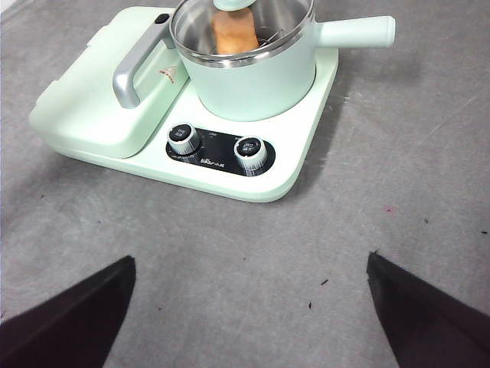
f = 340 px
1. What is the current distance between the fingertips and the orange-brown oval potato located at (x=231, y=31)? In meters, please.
0.313 meters.
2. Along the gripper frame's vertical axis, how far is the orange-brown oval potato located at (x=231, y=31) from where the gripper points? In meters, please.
0.089 meters up.
